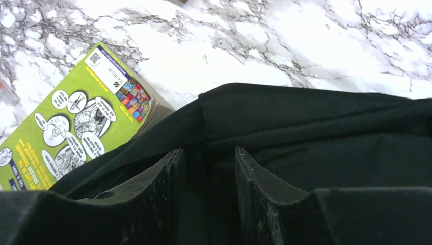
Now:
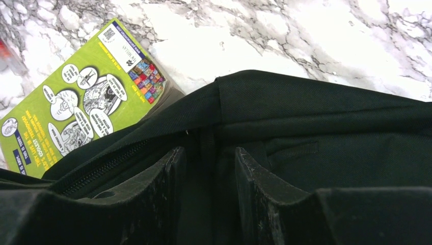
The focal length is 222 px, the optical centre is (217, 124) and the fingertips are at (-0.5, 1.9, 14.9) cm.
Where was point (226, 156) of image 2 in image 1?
[217, 171]
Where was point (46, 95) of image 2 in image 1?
[38, 122]
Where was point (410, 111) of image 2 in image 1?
[397, 111]
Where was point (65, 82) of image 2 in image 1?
[56, 108]
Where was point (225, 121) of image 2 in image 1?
[211, 138]
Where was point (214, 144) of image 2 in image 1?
[203, 160]
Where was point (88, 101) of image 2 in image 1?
[79, 125]
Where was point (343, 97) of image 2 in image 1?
[329, 103]
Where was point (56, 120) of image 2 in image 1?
[49, 146]
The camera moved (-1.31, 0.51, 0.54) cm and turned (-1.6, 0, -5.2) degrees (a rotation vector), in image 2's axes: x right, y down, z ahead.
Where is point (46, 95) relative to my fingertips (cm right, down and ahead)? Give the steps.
In image 1: (38, 122)
Lens distortion: small
With the camera's turn undone = (38, 122) rotated by (1.6, 0, 5.2) degrees = (39, 100)
Disparity in x = 39 - 46 = -7 px, too small to triangulate
Depth by eye ≈ 25.6 cm
Right of the camera ≈ -20.1 cm
Down from the camera ≈ -3.4 cm
Offset = (right, down, depth) - fingertips = (-20.1, -3.4, 25.6) - (-0.5, 1.9, 14.9) = (-19.6, -5.3, 10.7) cm
Would the fingertips close on that exact spot? no
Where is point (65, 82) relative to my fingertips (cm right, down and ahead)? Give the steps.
In image 1: (56, 108)
Lens distortion: small
With the camera's turn undone = (56, 108) rotated by (1.6, 0, 5.2) degrees = (58, 87)
Disparity in x = 58 - 65 = -7 px, too small to triangulate
Depth by eye ≈ 25.4 cm
Right of the camera ≈ -17.6 cm
Down from the camera ≈ -4.8 cm
Offset = (right, down, depth) - fingertips = (-17.6, -4.8, 25.4) - (-0.5, 1.9, 14.9) = (-17.1, -6.7, 10.5) cm
Would the fingertips close on that exact spot? no
